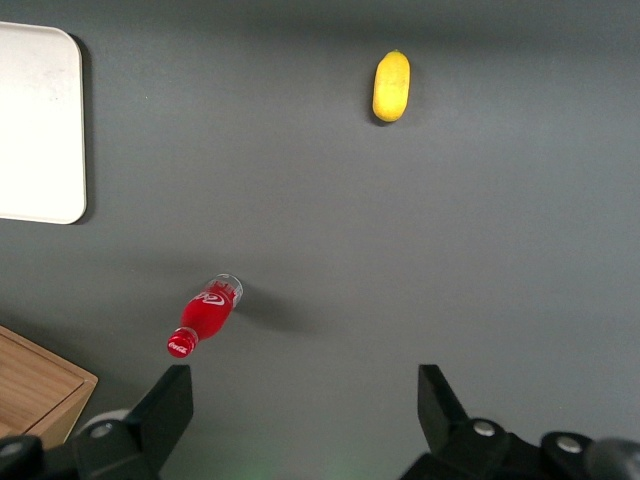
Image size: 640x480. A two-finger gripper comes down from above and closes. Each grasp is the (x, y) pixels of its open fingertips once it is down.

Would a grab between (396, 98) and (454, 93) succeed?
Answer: No

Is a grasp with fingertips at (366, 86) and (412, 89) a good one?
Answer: Yes

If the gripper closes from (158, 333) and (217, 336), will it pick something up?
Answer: Yes

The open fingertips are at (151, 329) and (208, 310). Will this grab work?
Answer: No

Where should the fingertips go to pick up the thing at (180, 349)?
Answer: [[170, 322], [205, 347]]

